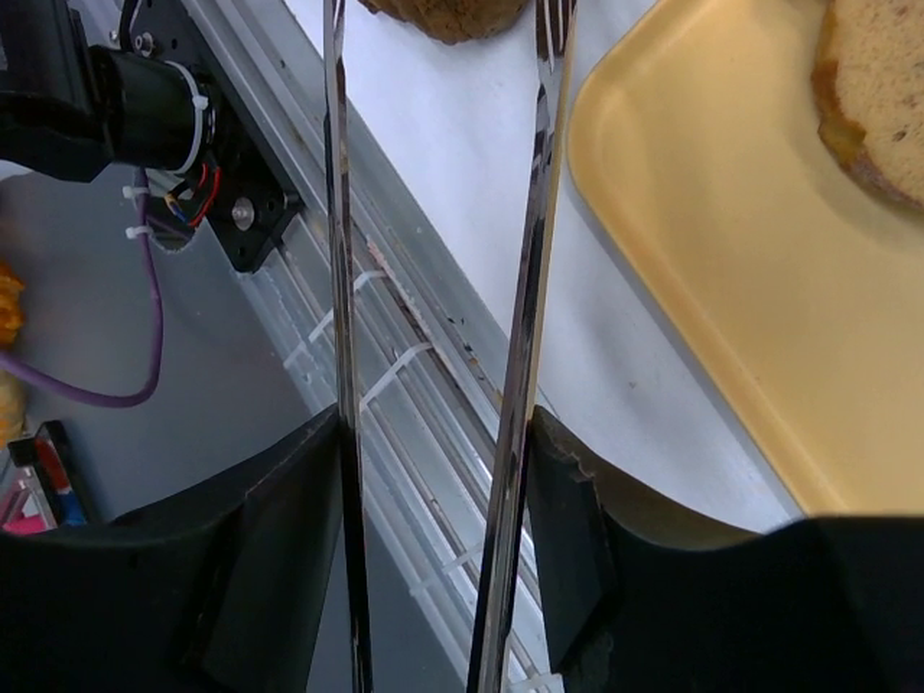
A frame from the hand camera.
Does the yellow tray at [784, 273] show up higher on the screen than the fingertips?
Yes.
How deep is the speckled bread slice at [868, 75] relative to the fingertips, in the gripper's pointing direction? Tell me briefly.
7.2cm along the approach axis.
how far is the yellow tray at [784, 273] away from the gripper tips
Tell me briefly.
Estimated at 12.9cm.
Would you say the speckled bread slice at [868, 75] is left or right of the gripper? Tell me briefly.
Easy: right.
